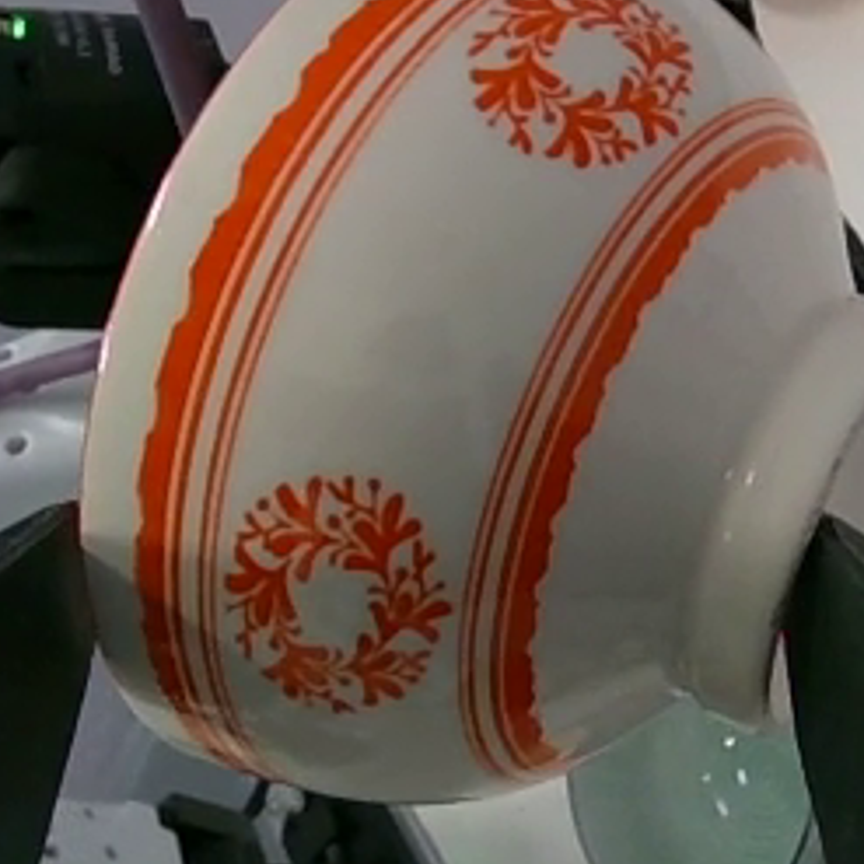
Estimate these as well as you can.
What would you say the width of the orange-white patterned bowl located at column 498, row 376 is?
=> About 70 millimetres.
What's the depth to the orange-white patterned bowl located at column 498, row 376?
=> About 121 millimetres.
